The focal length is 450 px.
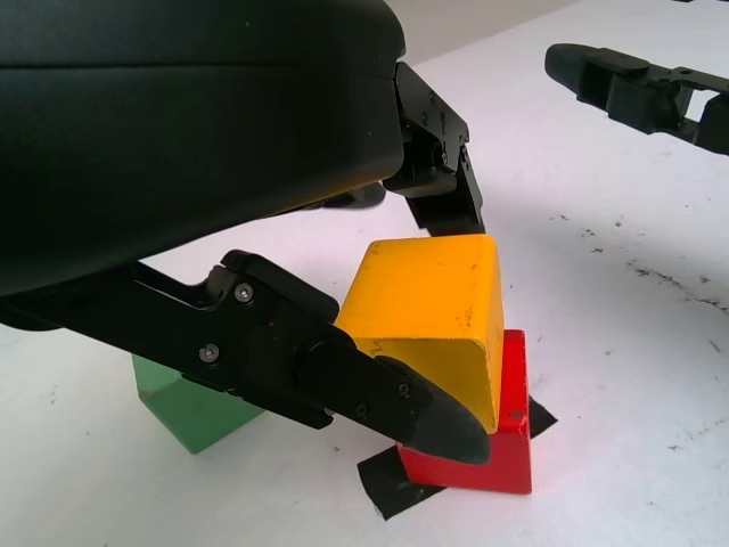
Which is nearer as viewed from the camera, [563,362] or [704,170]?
[563,362]

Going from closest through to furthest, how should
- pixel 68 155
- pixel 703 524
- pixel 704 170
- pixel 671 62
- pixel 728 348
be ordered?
1. pixel 68 155
2. pixel 703 524
3. pixel 728 348
4. pixel 704 170
5. pixel 671 62

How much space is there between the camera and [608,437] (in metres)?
0.172

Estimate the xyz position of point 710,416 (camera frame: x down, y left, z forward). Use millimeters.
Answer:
(56, -132, 169)

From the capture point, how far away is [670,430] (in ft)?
0.553

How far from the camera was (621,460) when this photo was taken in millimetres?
165

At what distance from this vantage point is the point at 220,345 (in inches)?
3.17

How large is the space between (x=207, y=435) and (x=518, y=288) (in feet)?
0.570

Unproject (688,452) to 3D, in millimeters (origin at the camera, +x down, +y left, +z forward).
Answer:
(67, -118, 162)

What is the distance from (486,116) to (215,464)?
1.164 ft

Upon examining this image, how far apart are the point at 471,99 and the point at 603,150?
0.162 m

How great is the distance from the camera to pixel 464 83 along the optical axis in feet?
1.569

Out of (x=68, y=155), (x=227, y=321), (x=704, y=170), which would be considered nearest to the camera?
(x=68, y=155)

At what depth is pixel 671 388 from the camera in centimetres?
18.1

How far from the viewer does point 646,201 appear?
0.886ft

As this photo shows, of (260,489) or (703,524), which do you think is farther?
(260,489)

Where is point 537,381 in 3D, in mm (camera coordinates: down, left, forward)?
(49, -76, 196)

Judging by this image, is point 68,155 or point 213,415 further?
point 213,415

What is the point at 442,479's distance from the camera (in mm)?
167

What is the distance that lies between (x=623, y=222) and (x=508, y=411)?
17.6 cm

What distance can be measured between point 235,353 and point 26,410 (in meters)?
0.267

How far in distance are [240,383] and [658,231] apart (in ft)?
0.834

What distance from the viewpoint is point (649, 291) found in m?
0.219
